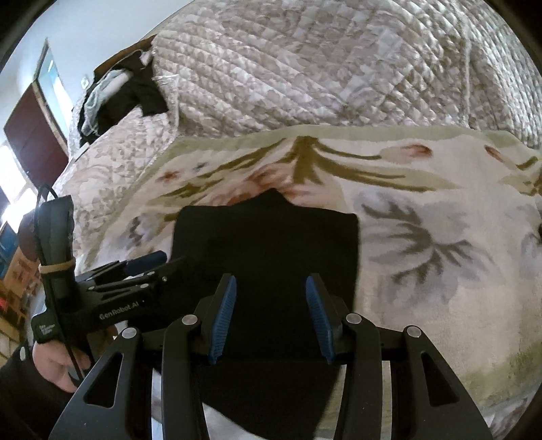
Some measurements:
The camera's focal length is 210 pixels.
What depth does the camera see the point at (x=336, y=202) at? Roughly is fine. Say it as you would aloud.
twenty-four centimetres
What depth does the camera see the point at (x=180, y=171) at? Roughly is fine. Say it as you would aloud.
forty-three centimetres
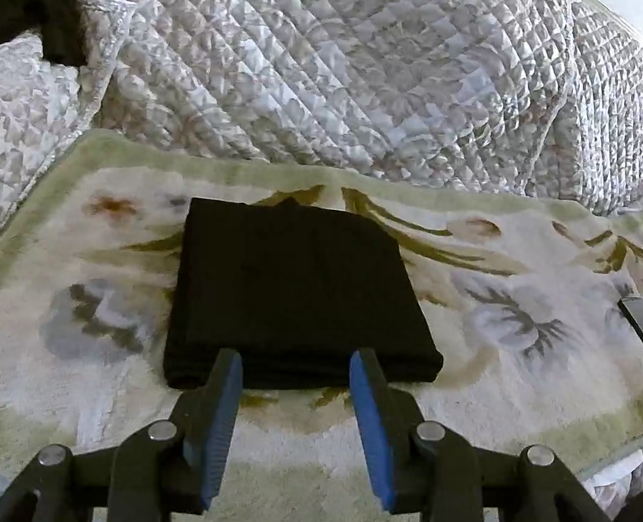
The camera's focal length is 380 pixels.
What depth does the camera see the point at (x=50, y=124) at? Roughly is fine. Say it as you would aloud.
thirty-six centimetres
What depth does the camera see the point at (x=196, y=249) at? Roughly is fine. Say it as you would aloud.
thirty-one centimetres
